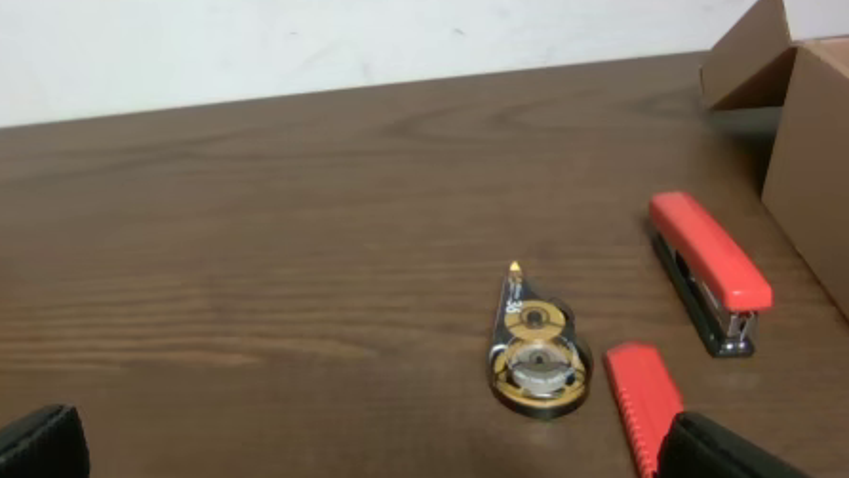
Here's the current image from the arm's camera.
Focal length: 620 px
**Question:** Robot, how far are your fingertips from the red stapler at (726, 292)?
A: 23.0 centimeters
B: 11.2 centimeters
**Answer:** A: 23.0 centimeters

